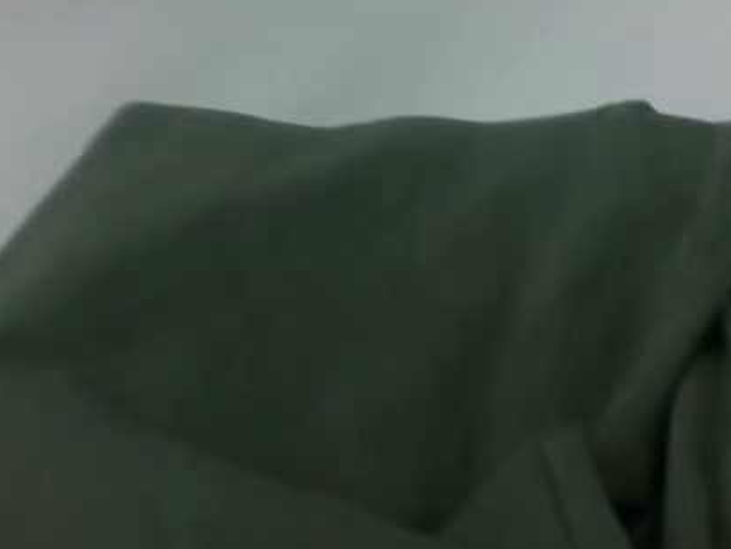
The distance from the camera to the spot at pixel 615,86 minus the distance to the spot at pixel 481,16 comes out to -8.4 cm.
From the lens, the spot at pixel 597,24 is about 44.1 cm away.
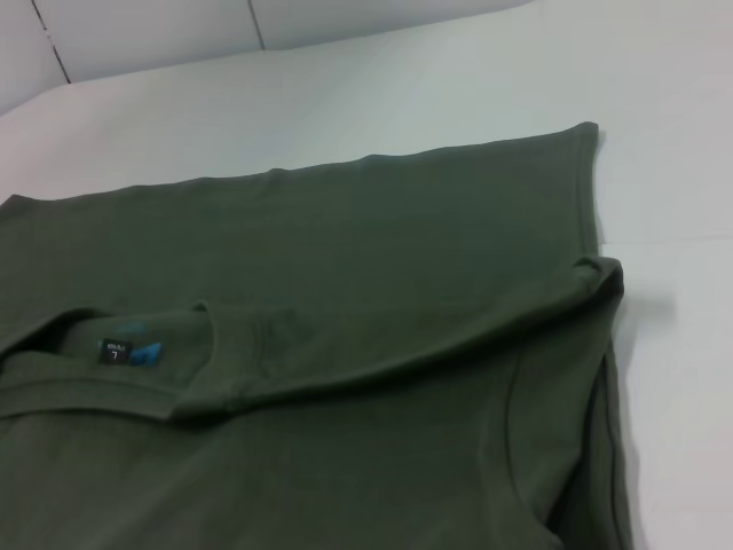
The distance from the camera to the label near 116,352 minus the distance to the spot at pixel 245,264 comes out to -6.4 cm.
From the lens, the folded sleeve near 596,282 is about 33.9 cm away.
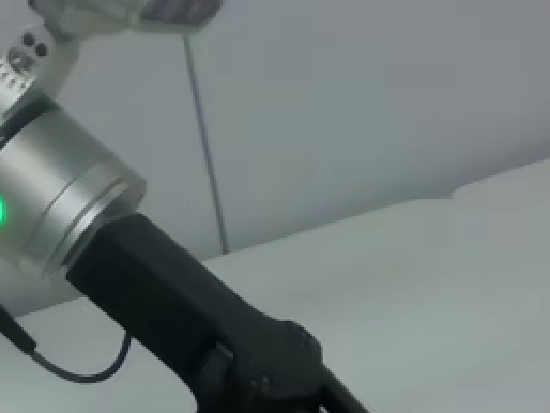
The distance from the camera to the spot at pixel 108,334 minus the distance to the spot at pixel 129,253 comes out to 30.7 cm.
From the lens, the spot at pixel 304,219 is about 93.1 cm away.
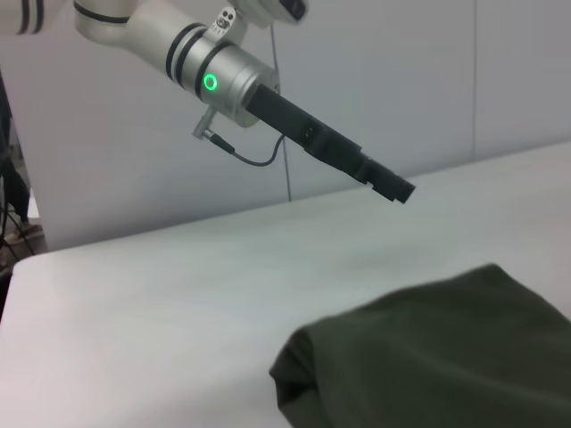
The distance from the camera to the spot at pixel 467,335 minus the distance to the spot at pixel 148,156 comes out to -36.7 cm.
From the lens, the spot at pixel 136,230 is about 88.6 cm away.
